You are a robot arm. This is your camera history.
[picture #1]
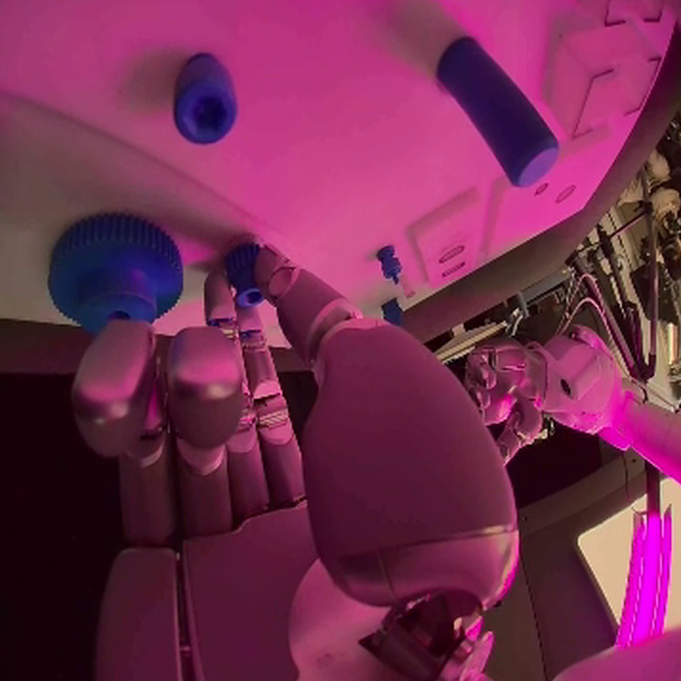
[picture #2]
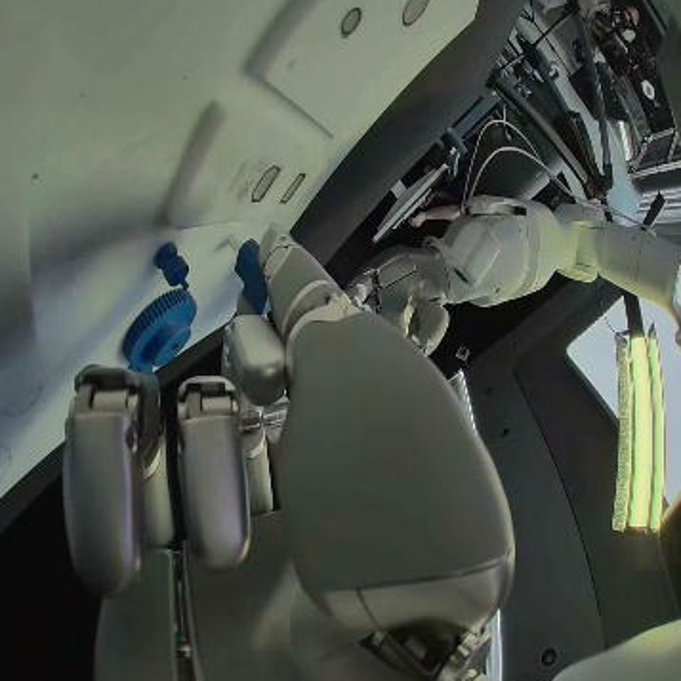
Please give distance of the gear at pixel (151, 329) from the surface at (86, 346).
4.3 cm
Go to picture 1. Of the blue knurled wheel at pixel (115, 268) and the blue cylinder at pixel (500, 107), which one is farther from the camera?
The blue knurled wheel
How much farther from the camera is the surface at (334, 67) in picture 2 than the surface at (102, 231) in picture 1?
3.9 cm
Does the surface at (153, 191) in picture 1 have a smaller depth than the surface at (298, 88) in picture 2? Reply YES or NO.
YES
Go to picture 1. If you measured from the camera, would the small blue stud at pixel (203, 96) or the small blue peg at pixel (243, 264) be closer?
The small blue stud
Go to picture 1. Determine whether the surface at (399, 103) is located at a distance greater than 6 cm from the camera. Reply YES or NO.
YES
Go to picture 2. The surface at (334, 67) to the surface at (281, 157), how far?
5.1 cm
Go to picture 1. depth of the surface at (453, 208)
15.0 cm
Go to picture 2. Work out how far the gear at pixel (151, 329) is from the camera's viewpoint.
13.6 cm
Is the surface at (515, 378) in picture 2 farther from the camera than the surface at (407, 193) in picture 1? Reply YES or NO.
YES
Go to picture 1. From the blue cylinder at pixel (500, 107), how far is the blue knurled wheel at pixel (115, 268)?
12.8 cm
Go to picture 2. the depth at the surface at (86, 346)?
9.7 cm
